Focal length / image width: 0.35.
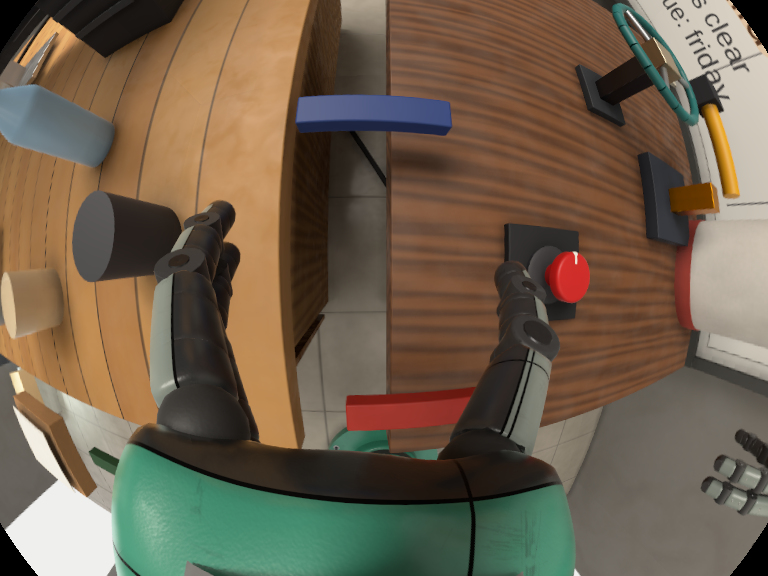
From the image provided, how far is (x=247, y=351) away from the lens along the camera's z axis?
0.736 feet

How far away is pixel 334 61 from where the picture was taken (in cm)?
80.6

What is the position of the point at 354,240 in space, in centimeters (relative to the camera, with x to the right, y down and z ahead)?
(-11.3, -18.2, 102.8)

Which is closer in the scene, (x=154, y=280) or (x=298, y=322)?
(x=154, y=280)

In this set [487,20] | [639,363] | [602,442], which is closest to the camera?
[487,20]

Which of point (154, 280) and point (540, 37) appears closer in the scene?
point (154, 280)

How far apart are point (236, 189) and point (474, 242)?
24.1 centimetres

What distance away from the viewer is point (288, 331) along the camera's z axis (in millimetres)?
245

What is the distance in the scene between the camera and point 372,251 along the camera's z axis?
1038mm

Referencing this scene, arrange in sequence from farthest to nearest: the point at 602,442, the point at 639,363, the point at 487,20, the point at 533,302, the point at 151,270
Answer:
the point at 602,442
the point at 639,363
the point at 487,20
the point at 151,270
the point at 533,302

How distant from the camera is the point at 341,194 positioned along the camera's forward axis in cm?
100.4

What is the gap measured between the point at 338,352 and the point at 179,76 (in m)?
1.023

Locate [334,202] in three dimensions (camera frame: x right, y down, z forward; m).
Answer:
(-0.192, -0.332, 1.005)

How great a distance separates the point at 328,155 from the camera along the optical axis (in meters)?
0.890

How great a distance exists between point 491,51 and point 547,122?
0.412 ft

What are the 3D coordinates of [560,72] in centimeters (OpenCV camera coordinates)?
(27.1, -33.1, 25.9)

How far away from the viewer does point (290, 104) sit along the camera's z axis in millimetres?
208

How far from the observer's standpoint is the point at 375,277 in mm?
1049

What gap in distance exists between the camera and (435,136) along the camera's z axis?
257 mm

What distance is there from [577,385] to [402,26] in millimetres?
553

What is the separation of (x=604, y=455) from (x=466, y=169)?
6.725 feet

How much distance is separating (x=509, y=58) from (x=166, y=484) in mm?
460
